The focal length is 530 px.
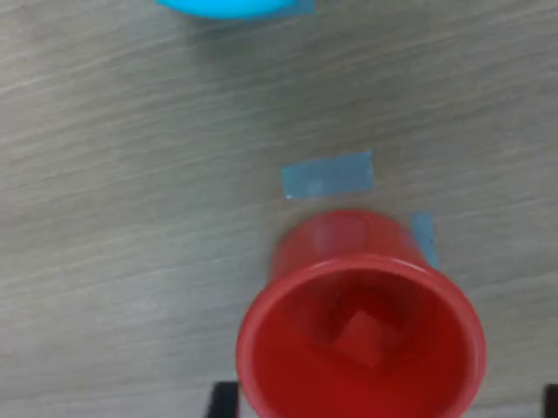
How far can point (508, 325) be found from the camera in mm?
282

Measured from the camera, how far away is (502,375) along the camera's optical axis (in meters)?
0.294

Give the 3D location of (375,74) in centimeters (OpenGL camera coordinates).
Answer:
(4.3, 6.0, -23.8)

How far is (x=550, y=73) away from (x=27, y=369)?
30.9cm

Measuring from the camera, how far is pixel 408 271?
0.192 m

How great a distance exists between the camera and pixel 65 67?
0.244 m

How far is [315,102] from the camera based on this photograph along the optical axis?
0.801 feet

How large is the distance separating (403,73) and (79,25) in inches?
5.68

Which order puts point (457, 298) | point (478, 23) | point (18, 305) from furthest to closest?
point (18, 305) > point (478, 23) > point (457, 298)

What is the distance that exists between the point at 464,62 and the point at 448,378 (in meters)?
0.134

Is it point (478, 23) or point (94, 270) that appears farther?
point (94, 270)

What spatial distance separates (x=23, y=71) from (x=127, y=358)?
0.159 metres

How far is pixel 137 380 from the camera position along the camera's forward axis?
0.305 m

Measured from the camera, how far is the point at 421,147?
0.249 m

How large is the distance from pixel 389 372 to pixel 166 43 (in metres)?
0.181

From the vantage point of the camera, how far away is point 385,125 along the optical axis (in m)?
0.246

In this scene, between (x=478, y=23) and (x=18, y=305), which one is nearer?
(x=478, y=23)

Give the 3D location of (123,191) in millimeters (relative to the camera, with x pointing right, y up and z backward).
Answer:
(-77, 9, -264)

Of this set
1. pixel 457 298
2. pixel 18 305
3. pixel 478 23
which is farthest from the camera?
pixel 18 305

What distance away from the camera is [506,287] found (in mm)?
274

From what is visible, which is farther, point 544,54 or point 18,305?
point 18,305

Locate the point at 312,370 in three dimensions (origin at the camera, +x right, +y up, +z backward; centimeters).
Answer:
(1.6, -7.8, -25.7)

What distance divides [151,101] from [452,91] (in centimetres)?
13.6
